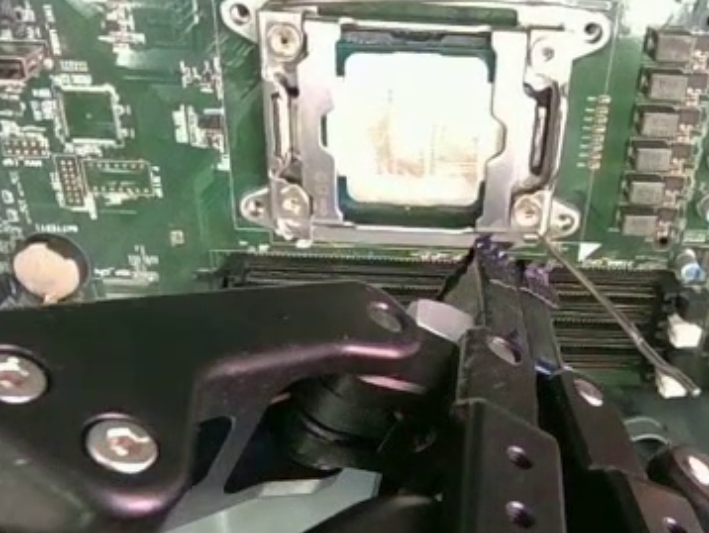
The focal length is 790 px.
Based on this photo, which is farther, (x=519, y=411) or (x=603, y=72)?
(x=603, y=72)

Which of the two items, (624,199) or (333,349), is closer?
(333,349)

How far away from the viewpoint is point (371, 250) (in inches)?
9.75

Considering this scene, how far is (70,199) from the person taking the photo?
250 millimetres

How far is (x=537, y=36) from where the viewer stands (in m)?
0.209

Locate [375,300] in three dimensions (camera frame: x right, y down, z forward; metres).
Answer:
(0.003, 0.005, 0.113)

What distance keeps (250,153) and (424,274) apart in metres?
0.064

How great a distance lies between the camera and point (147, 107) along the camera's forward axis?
0.768 ft

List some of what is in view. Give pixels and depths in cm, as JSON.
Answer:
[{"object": "cpu cover", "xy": [408, 28], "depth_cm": 21.1}, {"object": "thin locking lever", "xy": [632, 339], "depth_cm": 25.1}]

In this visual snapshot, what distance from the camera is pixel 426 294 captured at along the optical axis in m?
0.253

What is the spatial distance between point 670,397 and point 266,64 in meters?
0.171

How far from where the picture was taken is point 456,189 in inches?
8.97

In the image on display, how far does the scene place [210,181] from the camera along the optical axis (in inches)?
9.56

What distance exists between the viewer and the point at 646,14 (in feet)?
0.680

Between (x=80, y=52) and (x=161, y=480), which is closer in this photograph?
(x=161, y=480)

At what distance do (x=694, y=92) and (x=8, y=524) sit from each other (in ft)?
0.672

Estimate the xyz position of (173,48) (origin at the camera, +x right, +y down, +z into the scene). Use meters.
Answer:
(-0.048, -0.059, 0.225)

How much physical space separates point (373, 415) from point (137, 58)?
0.507 ft
